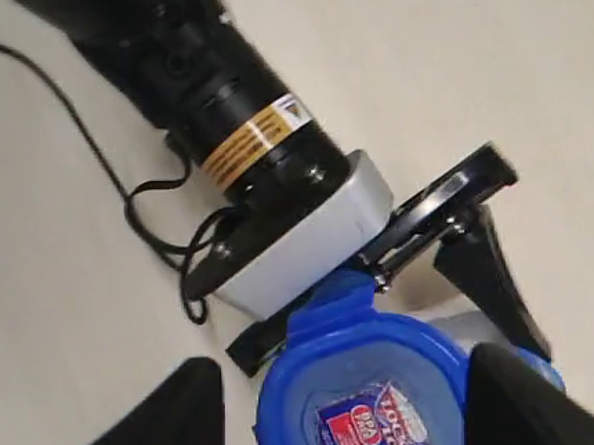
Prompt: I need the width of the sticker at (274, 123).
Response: approximately 1.5 cm

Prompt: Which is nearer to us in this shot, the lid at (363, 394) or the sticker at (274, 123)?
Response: the lid

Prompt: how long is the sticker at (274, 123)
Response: approximately 4.7 cm

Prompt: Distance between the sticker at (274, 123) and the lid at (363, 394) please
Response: approximately 12.2 cm

